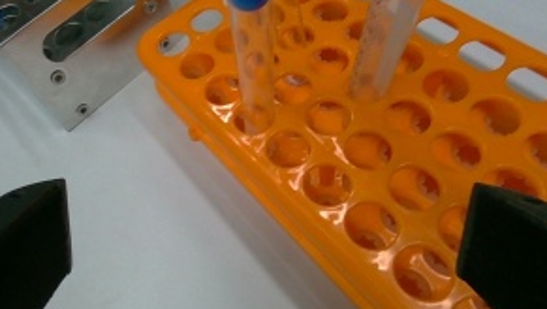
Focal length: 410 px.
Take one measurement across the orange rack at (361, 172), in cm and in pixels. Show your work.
Physical span ≈ 13.2 cm
Edge pixels: (323, 270), (455, 9)
Span in pixels = sqrt((455 - 323)^2 + (270 - 9)^2) = 292 px
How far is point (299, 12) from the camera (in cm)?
20.6
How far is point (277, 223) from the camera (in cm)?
20.5
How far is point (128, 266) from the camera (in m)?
0.21
